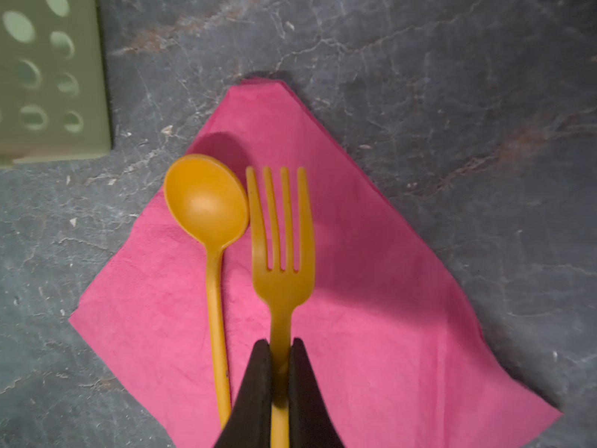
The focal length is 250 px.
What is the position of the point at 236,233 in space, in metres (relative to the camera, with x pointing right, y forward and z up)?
(-0.030, 0.117, -0.004)

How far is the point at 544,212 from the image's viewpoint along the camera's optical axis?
0.102 m

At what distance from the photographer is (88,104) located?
11.1 centimetres

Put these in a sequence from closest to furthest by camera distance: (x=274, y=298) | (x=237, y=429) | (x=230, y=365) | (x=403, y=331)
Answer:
(x=237, y=429)
(x=274, y=298)
(x=403, y=331)
(x=230, y=365)

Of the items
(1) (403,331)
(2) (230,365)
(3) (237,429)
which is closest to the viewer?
(3) (237,429)

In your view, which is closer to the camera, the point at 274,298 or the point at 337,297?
the point at 274,298

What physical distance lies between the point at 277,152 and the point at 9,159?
0.334 ft

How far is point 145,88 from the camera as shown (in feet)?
0.387

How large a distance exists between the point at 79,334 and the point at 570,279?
0.898 feet

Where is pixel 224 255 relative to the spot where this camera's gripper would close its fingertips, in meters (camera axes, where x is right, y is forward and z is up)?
(-0.030, 0.032, 0.032)

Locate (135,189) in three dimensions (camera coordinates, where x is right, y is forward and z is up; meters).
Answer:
(-0.092, 0.133, 0.018)

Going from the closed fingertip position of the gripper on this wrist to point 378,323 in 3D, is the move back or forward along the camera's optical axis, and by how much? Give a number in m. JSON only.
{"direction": "forward", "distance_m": 0.025}

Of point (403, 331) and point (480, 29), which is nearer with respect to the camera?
point (480, 29)

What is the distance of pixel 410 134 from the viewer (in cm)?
10.4

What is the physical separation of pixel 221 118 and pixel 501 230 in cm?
12.5

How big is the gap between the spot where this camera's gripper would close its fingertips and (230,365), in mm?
65

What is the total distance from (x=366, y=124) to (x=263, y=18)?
6.1 cm

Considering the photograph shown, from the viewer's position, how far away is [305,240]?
0.086 m

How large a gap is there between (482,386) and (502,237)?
0.061 meters

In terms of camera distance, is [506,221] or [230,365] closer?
[506,221]

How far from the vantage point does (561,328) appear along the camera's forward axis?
111mm

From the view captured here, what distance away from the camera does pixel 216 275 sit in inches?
4.98

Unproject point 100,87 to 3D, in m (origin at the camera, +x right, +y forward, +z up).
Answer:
(-0.100, 0.116, 0.064)

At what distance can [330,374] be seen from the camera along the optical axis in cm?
13.1

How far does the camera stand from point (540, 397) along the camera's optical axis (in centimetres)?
11.8

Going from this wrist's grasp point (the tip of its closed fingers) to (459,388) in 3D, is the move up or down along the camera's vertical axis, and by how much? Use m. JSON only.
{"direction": "down", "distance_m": 0.021}

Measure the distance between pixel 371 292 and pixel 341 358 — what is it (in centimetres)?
3.7
